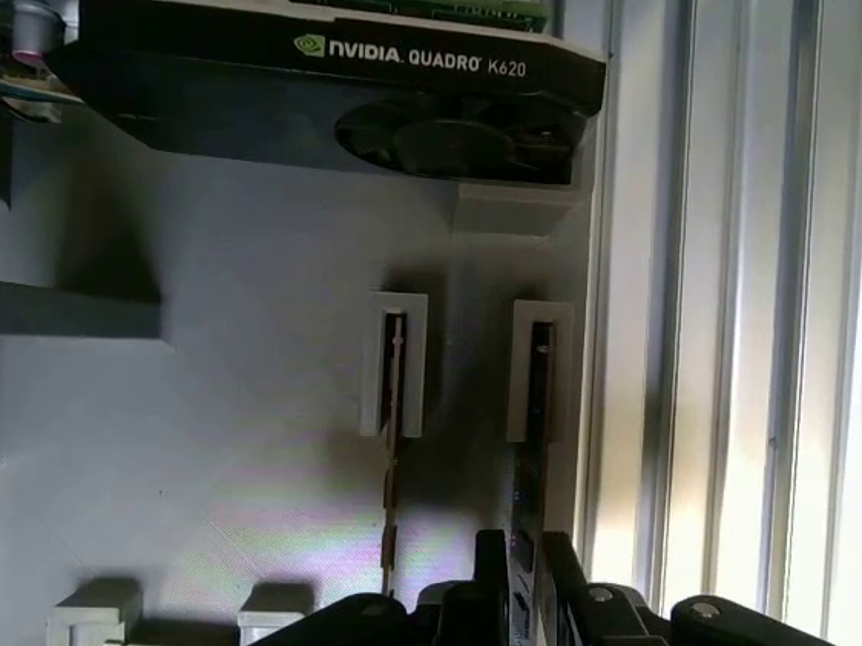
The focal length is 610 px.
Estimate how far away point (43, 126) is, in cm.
15.8
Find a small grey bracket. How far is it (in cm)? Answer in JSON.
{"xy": [528, 310], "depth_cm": 15.6}
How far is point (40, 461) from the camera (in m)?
0.161
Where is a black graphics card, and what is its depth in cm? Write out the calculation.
Position in the image: (230, 72)
Edges: (50, 53), (594, 113)
Size in the image = √((594 − 50)² + (113 − 53)²) = 547 px
Real size ≈ 8.7 cm
Depth = focal length × real size ÷ size in the image = 610 × 8.7 ÷ 547 = 9.7 cm
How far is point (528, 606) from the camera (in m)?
0.167
